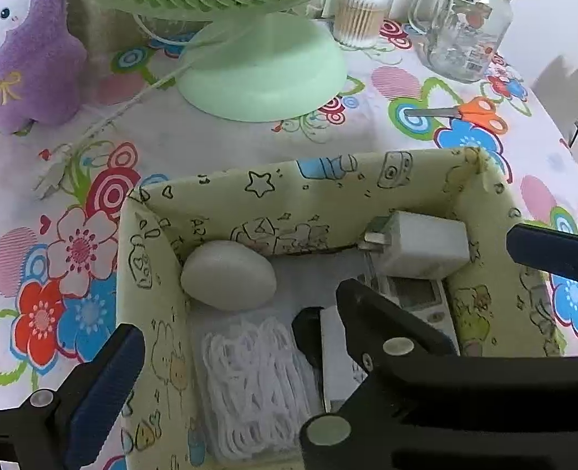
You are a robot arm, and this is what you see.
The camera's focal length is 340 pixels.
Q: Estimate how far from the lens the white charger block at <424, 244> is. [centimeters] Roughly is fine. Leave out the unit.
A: 18
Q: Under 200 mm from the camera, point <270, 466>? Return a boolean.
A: true
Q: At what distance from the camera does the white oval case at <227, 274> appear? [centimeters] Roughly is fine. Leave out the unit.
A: 18
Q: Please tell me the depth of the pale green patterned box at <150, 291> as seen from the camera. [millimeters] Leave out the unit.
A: 142
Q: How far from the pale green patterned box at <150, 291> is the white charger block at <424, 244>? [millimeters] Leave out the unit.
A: 140
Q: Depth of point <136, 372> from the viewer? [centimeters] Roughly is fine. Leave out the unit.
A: 10
